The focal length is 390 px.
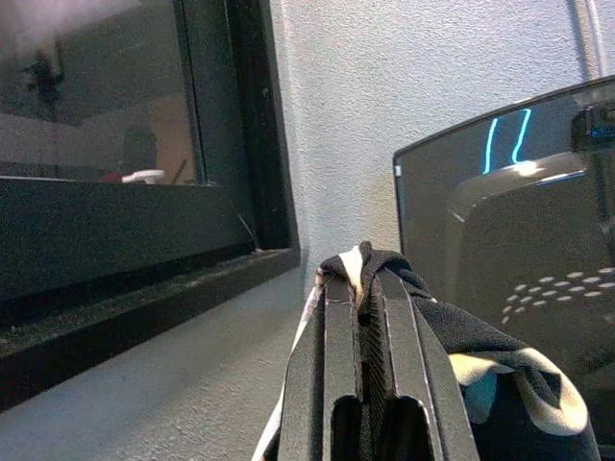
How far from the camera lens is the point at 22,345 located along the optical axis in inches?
7.27

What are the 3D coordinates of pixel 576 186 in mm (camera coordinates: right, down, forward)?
(196, -32, 282)

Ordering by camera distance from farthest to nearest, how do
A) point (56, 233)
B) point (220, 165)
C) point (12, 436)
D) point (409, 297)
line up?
1. point (220, 165)
2. point (56, 233)
3. point (12, 436)
4. point (409, 297)

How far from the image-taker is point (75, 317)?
22.3 cm

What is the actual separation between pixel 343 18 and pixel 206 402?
49.7 cm

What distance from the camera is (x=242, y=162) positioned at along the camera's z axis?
1.581ft

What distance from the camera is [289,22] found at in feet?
1.825

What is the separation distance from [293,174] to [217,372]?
0.919ft

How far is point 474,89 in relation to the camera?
46.1cm

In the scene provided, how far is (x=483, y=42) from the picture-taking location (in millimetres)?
458

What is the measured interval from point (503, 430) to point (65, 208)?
256mm

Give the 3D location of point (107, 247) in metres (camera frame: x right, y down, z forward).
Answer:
(-0.140, 0.012, 0.267)

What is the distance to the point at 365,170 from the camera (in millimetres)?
504

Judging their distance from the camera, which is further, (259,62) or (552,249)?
(259,62)

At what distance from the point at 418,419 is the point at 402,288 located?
3.2cm

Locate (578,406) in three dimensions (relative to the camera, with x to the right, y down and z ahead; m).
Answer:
(0.058, 0.039, 0.084)

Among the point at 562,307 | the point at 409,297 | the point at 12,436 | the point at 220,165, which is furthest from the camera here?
the point at 220,165

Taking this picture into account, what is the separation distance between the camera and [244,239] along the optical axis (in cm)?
45.4

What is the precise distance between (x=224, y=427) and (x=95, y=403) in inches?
5.50

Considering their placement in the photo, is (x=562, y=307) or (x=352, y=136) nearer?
(x=562, y=307)

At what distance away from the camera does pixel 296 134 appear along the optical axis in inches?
20.80

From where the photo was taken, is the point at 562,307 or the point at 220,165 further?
the point at 220,165

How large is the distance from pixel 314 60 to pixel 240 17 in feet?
0.367
